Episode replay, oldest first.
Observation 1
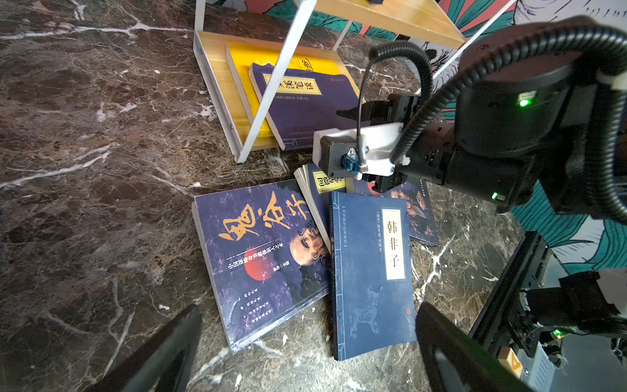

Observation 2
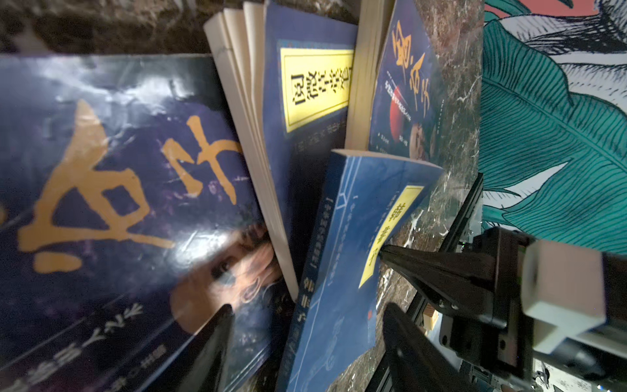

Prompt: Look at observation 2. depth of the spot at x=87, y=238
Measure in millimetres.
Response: 66 mm

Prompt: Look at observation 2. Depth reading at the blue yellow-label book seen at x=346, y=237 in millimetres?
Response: 111 mm

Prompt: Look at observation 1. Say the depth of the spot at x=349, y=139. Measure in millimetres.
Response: 200 mm

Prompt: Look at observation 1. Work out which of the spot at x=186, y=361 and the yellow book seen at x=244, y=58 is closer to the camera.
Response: the spot at x=186, y=361

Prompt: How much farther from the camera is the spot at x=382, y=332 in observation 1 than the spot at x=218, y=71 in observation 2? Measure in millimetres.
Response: 200 mm

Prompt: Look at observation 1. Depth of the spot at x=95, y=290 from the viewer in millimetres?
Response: 193 mm

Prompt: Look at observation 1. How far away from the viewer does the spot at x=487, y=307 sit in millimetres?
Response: 419 mm

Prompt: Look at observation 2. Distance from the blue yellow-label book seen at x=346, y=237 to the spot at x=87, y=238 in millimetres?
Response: 97 mm

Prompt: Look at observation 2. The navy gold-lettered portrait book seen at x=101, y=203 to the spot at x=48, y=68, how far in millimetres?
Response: 34 mm

